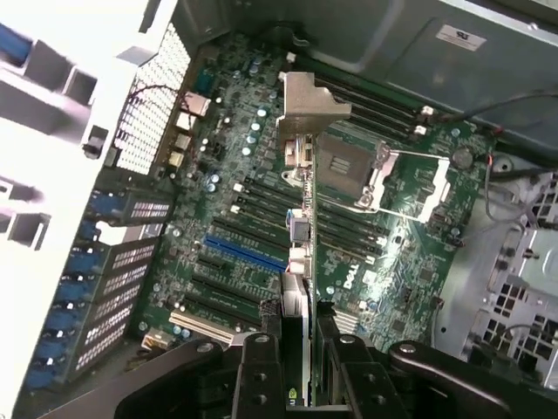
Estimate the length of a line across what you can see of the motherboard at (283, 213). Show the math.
Physical size ≈ 29.2 cm
Opposite edges: (173, 179), (449, 266)
Apparent size = √((449 - 173)² + (266 - 179)²) = 289 px
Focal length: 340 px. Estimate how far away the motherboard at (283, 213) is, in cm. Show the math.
Distance = focal length × physical size / apparent size = 340 × 29.2 / 289 = 34.4 cm
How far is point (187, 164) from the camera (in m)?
0.339
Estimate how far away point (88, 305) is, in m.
0.236
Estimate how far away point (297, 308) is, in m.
0.143
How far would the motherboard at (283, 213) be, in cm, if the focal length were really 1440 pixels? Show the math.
Distance = focal length × physical size / apparent size = 1440 × 29.2 / 289 = 145.5 cm
